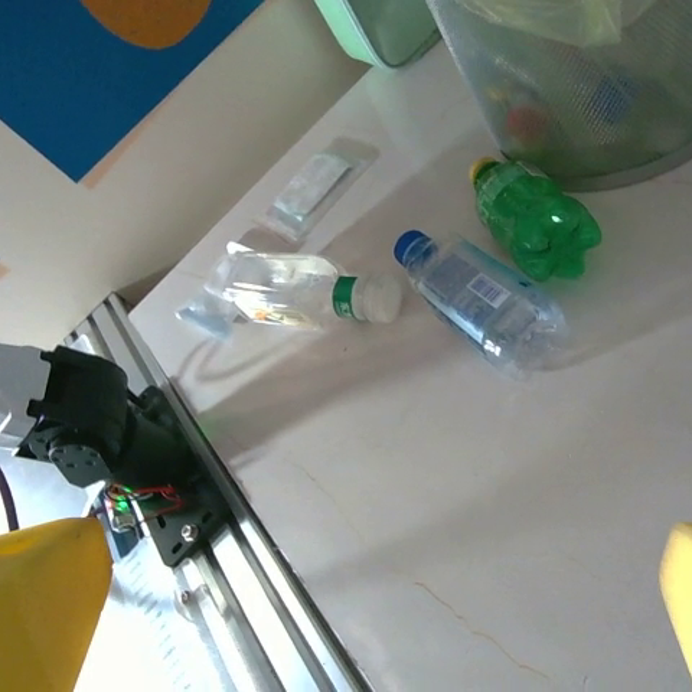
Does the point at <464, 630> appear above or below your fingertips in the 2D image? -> Below
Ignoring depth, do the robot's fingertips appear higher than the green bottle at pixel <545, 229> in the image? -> No
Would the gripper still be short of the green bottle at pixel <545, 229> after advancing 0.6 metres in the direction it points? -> No
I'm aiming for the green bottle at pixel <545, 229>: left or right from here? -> right
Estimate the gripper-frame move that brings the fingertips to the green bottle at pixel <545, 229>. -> 0.111 metres to the right, 0.031 metres down, 0.316 metres forward
